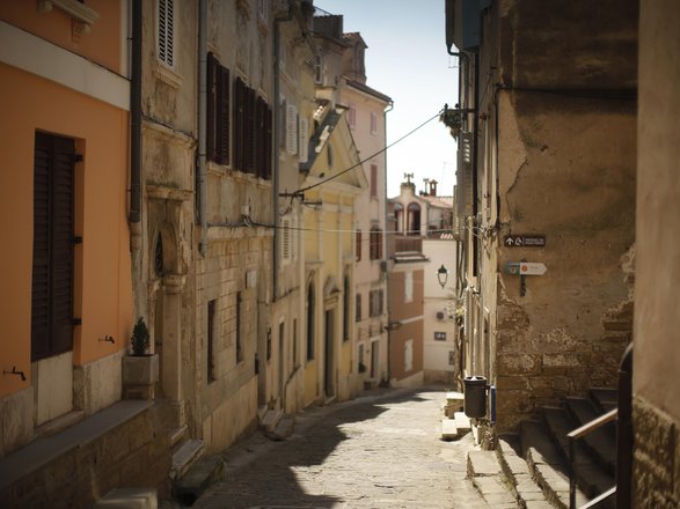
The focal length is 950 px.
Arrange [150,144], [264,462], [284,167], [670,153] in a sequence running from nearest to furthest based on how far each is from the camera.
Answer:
1. [670,153]
2. [150,144]
3. [264,462]
4. [284,167]

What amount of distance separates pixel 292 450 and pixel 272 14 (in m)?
9.21

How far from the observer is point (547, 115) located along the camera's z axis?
12.5 meters

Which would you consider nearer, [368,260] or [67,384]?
[67,384]

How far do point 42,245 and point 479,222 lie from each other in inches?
385

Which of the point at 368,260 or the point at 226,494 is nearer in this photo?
the point at 226,494

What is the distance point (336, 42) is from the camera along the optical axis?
37469 mm

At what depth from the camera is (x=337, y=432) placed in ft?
63.5

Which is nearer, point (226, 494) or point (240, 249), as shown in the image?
point (226, 494)

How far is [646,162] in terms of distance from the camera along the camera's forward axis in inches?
254

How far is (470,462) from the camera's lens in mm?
12267

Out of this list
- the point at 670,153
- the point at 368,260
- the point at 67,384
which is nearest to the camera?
the point at 670,153

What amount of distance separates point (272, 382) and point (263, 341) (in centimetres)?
159

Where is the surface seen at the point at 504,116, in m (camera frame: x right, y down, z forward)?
(2.17, -1.83, 12.47)

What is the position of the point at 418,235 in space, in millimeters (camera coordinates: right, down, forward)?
(4409, -1070, 52931)

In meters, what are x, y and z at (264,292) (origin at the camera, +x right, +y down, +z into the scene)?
(-1.50, 0.75, 18.87)

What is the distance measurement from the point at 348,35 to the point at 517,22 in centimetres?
3376

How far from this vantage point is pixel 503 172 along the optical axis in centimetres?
1249

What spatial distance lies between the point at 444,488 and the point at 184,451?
330cm

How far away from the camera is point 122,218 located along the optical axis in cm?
991

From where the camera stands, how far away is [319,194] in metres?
27.3

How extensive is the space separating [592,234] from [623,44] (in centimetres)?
252

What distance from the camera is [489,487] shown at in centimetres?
1096
